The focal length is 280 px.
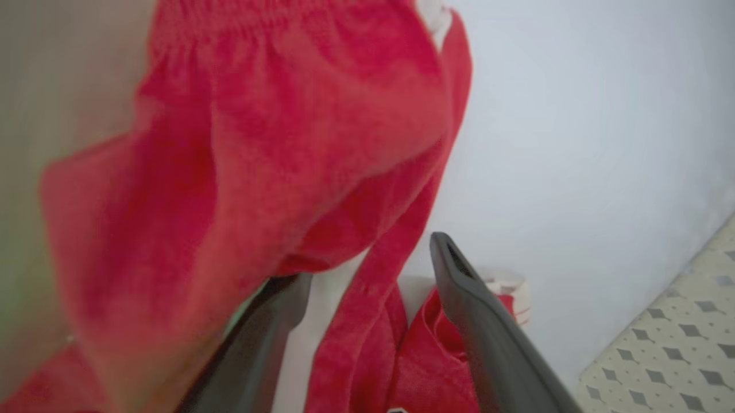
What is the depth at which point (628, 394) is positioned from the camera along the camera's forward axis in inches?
4.84

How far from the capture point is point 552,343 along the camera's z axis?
0.142 metres

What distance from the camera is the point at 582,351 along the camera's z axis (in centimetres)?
13.9

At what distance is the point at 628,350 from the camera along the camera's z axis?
132 millimetres

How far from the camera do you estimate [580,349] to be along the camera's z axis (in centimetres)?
13.9
